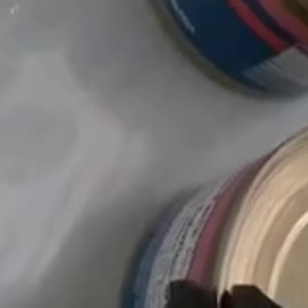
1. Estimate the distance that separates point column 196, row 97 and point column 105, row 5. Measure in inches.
Measured point to point, point column 196, row 97 and point column 105, row 5 are 1.2 inches apart.
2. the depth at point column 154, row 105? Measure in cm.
Relative to the camera, point column 154, row 105 sits at a depth of 15.2 centimetres.
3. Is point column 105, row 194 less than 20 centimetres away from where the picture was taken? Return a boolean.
True
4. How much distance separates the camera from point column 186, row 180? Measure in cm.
The camera sees point column 186, row 180 at a depth of 15.1 centimetres.
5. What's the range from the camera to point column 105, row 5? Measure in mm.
From the lens, point column 105, row 5 is about 152 millimetres away.
